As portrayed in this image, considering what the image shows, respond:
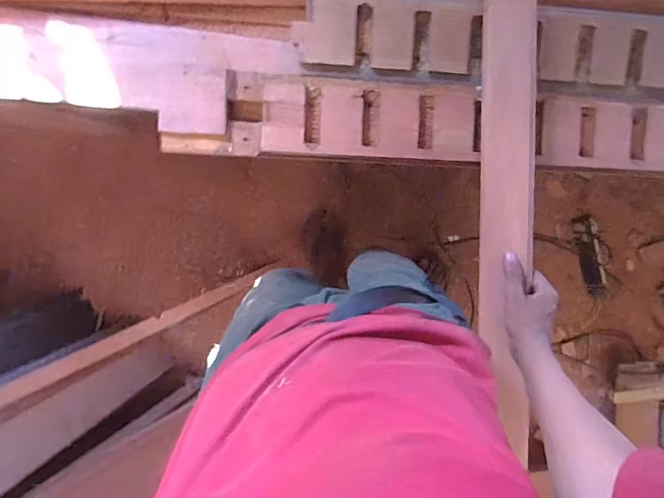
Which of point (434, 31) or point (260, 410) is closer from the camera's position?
point (260, 410)

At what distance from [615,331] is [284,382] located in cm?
156.2

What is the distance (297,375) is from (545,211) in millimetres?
1452

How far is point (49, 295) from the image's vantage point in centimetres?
139.2

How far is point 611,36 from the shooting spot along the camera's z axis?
631mm

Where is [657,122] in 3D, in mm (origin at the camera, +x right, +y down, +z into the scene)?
(514, -199, 656)

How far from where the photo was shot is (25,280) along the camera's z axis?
1.359m

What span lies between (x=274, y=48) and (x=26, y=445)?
931 mm

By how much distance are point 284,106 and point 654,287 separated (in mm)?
1557

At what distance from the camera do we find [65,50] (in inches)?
30.04

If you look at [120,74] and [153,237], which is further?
[153,237]

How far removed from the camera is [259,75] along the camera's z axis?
685mm

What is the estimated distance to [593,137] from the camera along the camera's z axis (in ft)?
2.174

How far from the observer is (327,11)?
0.651 metres

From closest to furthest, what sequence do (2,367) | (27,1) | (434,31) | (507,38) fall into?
(507,38) → (434,31) → (27,1) → (2,367)

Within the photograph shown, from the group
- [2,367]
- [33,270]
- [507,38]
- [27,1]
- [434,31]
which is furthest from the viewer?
[33,270]

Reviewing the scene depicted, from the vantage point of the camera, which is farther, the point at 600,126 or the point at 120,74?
the point at 120,74

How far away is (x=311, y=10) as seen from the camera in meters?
0.655

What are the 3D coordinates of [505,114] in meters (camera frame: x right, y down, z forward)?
(0.239, -0.185, 0.601)

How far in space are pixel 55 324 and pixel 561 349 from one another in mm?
1513

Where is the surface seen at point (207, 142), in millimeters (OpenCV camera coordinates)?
(-173, -156, 699)

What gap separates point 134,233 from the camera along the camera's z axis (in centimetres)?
152.6

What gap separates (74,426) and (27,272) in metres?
0.461
